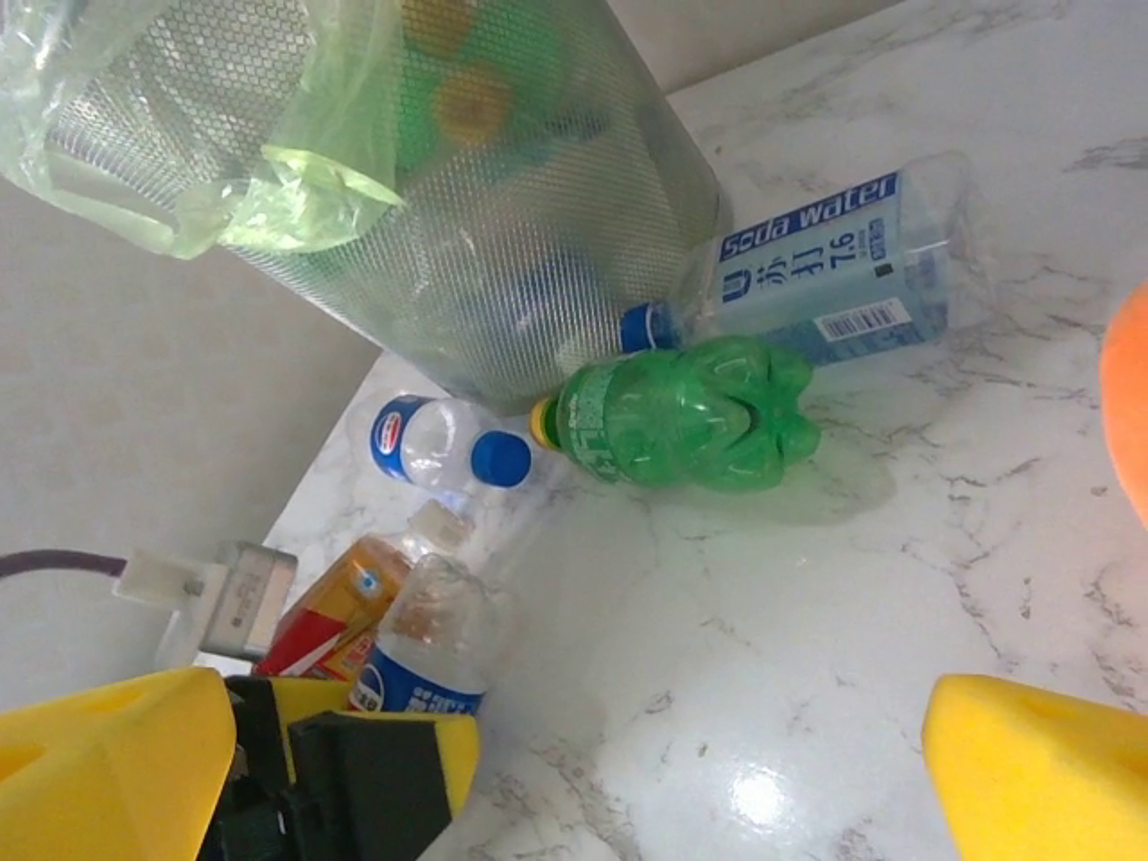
In real life, the one that is shorter in length out of the green bottle and the blue cap seen at column 499, row 456 is the blue cap.
Measured against the green bottle, the blue cap seen at column 499, row 456 falls to the left in the image.
toward the blue cap seen at column 499, row 456, the camera-relative depth direction for the green bottle: farther
